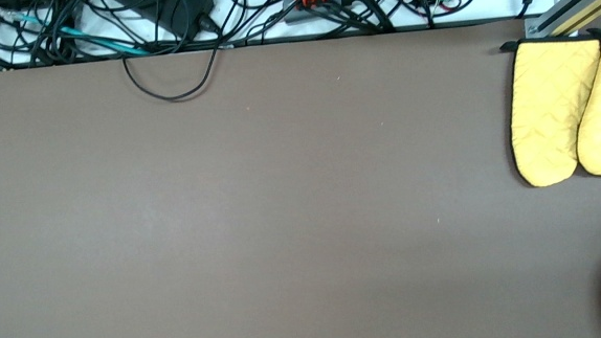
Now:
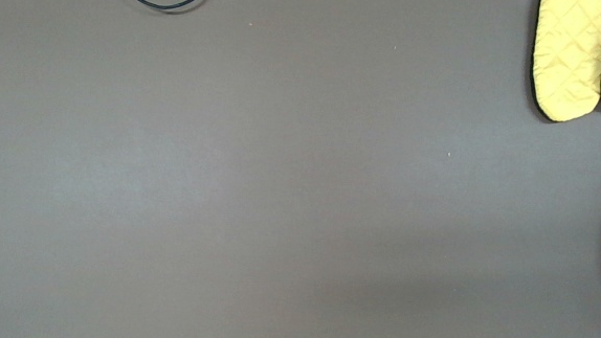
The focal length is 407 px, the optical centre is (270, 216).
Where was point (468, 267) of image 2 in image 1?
[463, 327]
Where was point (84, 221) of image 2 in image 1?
[100, 294]
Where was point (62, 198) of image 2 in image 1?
[79, 273]
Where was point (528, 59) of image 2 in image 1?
[506, 130]
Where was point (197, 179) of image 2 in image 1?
[203, 252]
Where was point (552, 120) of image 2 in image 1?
[533, 186]
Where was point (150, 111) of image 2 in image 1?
[158, 191]
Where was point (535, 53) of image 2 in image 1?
[512, 125]
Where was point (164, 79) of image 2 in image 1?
[171, 161]
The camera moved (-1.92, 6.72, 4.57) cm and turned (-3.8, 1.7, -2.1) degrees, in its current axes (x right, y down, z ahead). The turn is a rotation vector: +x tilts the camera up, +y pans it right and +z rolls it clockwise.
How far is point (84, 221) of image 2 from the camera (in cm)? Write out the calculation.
Same point in image 1: (100, 294)
Lens distortion: small
Without the rotation = (100, 294) rotated by (3.8, -1.7, 2.1) degrees = (85, 261)
Shift in y = 261 − 221 = 40 px
Pixels from centre = 261 − 216 = 45 px
Depth = (focal length × move down − pixels from centre × move ahead) / shift = (407 × 6.72 − 45 × 4.57) / 40 = (2735.04 − 205.65) / 40 = 2529.39 / 40 = 63.2 cm
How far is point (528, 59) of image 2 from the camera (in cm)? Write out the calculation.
Same point in image 1: (506, 130)
Lens distortion: small
Without the rotation = (506, 130) rotated by (3.8, -1.7, 2.1) degrees = (497, 112)
Shift in y = 112 − 59 = 53 px
Pixels from centre = 112 − 216 = -104 px
Depth = (focal length × move down − pixels from centre × move ahead) / shift = (407 × 6.72 − (-104) × 4.57) / 53 = (2735.04 − (-475.28)) / 53 = 3210.32 / 53 = 60.6 cm
